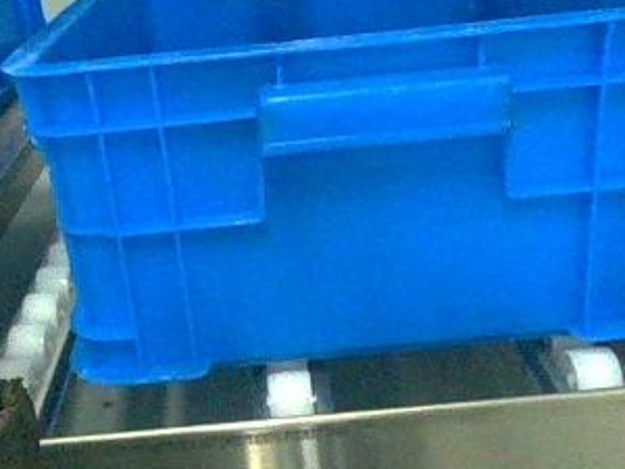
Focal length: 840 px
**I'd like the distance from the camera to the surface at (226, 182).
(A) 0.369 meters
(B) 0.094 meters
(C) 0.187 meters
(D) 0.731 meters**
A

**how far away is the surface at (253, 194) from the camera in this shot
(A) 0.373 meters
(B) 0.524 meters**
A

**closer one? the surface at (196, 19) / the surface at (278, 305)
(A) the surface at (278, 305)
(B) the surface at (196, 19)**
A

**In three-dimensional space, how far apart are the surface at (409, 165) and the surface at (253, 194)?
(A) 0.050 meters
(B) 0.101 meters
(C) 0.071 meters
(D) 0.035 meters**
C

